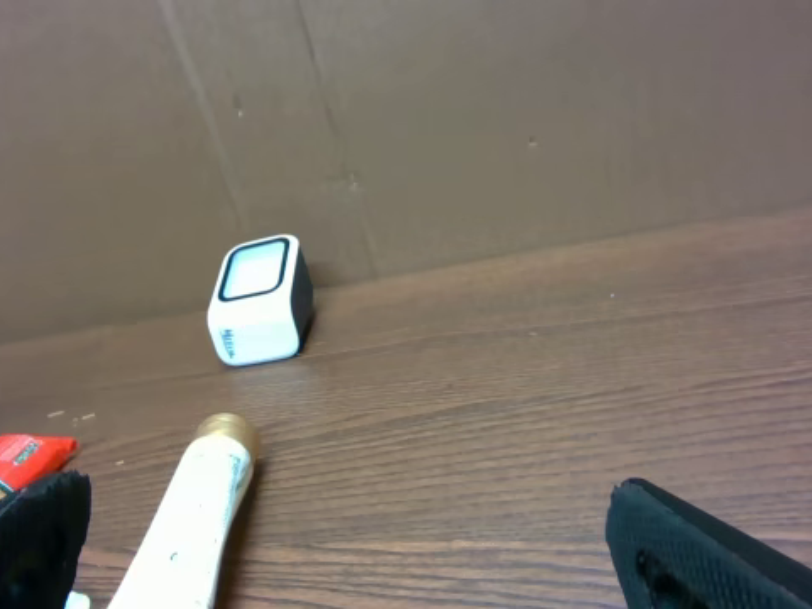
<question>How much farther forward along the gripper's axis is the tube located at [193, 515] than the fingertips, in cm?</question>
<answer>17.0 centimeters</answer>
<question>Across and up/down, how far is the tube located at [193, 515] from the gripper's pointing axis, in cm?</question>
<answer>Left: 9.3 centimeters, down: 17.9 centimeters</answer>
